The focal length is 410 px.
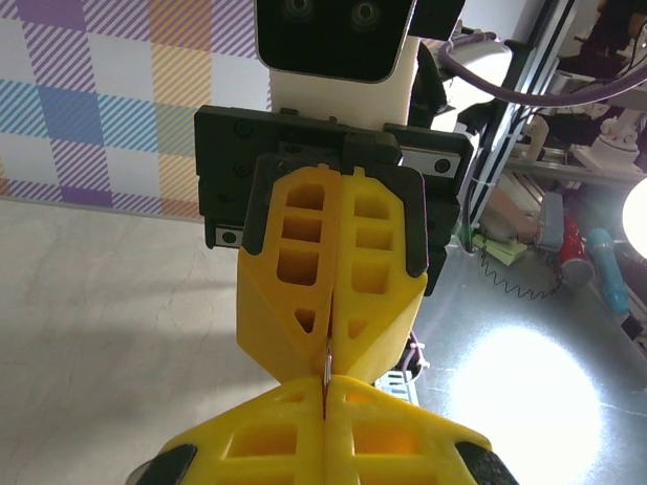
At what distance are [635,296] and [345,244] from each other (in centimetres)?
81.9

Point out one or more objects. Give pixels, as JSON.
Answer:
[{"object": "keyring", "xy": [328, 360]}]

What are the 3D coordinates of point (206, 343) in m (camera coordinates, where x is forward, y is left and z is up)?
(0.497, 0.143, -0.122)

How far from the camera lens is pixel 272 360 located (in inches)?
4.08

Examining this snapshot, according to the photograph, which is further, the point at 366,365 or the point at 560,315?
the point at 560,315

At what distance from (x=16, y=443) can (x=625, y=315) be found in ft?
2.71

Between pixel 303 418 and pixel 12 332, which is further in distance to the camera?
pixel 12 332

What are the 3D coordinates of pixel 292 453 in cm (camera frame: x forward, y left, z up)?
(7.2, 0.6, -3.7)

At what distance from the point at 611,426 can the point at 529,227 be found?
394 mm

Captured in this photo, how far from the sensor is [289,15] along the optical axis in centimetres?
11.5

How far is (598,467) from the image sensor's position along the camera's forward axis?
1.485ft

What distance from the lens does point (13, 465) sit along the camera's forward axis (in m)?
0.36

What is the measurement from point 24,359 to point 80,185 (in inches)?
15.19

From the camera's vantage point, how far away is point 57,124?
0.66 meters

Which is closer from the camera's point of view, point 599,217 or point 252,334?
point 252,334

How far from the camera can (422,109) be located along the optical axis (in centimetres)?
25.3

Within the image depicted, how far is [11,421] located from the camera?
38.7 cm

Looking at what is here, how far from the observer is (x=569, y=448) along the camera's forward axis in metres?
0.47
